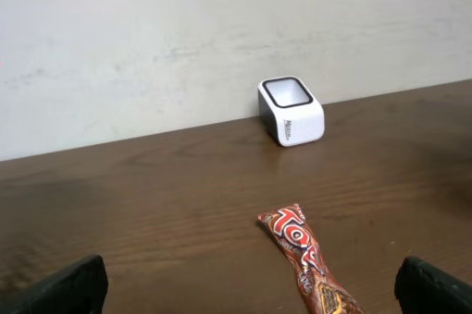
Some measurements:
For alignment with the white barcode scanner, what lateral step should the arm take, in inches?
right 2.7 inches
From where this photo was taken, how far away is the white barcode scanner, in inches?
around 19.5 inches
